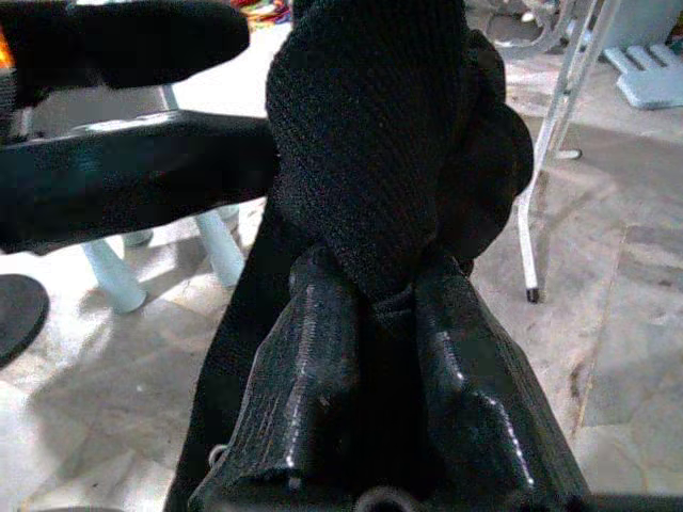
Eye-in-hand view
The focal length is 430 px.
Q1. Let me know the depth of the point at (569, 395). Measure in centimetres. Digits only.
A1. 83

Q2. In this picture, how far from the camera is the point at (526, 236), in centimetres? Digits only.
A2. 99

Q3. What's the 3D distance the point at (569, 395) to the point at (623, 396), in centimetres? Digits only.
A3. 10

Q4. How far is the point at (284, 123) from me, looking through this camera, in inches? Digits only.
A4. 3

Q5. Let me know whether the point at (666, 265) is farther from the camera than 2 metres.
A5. No

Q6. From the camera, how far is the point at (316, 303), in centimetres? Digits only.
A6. 7

